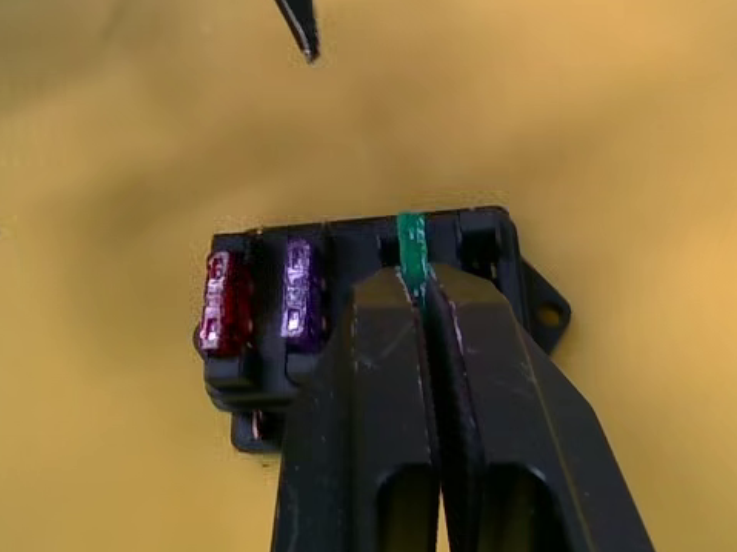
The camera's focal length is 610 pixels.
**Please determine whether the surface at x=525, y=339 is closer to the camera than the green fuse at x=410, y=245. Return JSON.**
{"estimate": true}

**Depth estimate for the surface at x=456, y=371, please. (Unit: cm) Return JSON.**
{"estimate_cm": 6.9}

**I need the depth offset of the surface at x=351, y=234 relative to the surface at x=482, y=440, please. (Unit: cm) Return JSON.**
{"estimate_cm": 6.9}

